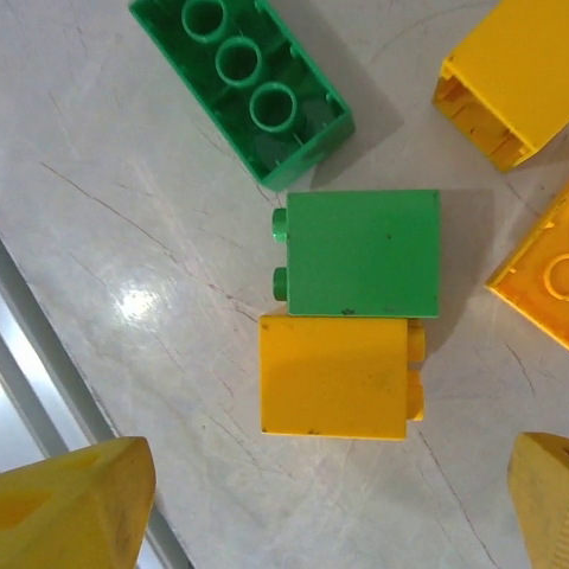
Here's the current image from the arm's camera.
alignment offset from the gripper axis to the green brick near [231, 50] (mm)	27 left, 74 up
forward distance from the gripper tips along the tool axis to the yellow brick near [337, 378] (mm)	30
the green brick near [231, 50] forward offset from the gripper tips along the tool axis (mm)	75
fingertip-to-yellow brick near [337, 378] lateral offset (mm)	2 right
